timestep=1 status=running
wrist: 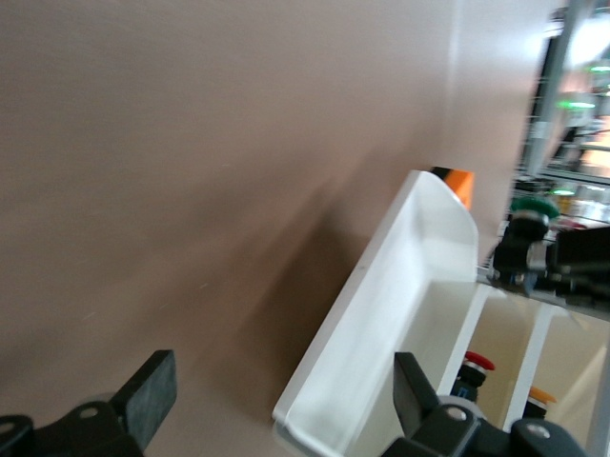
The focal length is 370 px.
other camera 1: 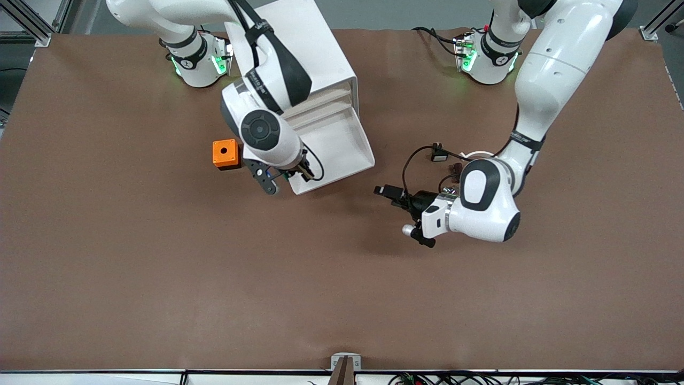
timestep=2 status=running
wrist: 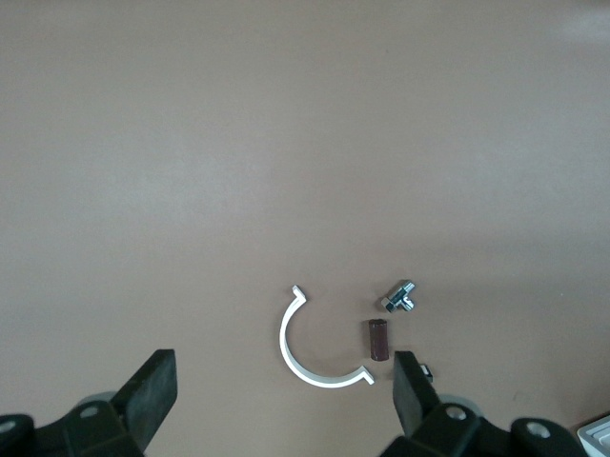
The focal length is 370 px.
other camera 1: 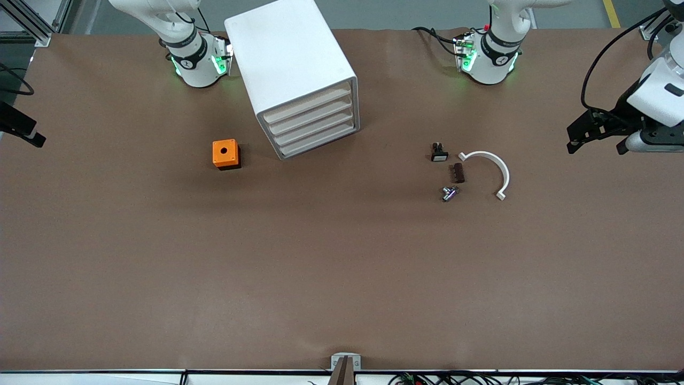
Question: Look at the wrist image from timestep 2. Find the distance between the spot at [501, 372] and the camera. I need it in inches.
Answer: 23.9 inches

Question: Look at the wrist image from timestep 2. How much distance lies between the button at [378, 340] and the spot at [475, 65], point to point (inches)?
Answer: 18.1 inches

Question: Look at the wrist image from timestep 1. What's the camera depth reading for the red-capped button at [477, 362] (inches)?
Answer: 17.2 inches

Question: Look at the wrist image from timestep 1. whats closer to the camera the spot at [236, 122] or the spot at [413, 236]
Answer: The spot at [236, 122]

